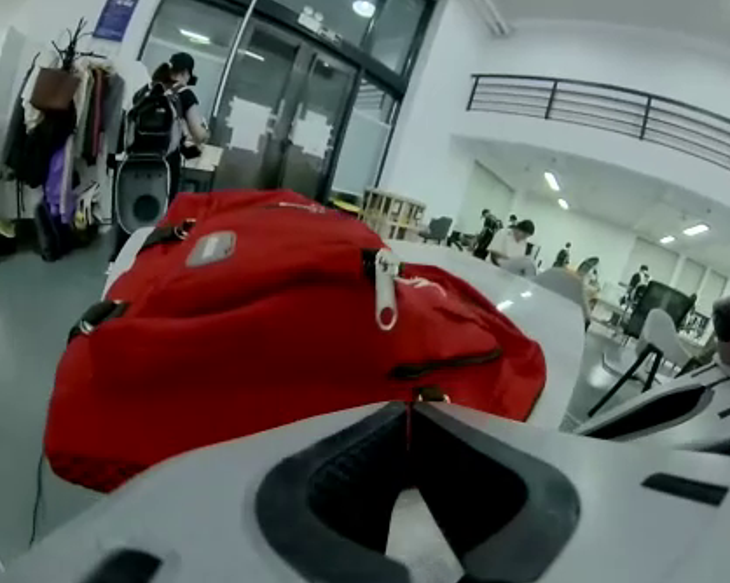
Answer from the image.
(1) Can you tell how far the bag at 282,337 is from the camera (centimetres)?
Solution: 11.7cm, roughly.
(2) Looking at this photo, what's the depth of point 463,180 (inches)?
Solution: I'd estimate 198.3in.
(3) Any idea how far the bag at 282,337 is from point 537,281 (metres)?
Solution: approx 1.671m
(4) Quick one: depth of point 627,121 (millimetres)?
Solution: 2195mm, roughly.
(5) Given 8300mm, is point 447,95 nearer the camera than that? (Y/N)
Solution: Y
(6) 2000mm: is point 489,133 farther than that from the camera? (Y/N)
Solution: Y
